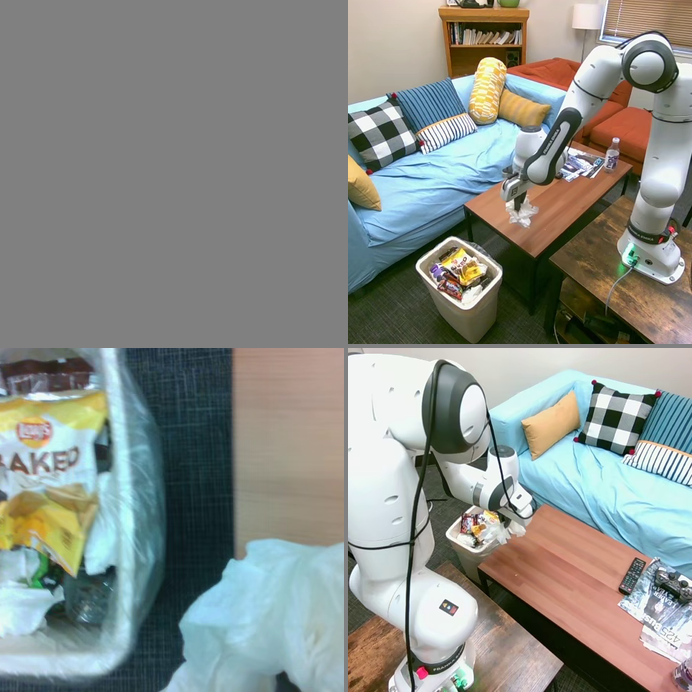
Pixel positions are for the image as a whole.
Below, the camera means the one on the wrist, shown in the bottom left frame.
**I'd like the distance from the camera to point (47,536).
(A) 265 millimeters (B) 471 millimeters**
B

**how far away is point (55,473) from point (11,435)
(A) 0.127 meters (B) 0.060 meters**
B

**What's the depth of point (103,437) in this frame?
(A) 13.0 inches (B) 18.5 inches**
B

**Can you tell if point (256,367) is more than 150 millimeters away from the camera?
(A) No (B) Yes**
B

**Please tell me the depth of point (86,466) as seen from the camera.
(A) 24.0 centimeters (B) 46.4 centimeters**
B

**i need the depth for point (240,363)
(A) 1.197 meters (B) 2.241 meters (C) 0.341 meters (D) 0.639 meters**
C

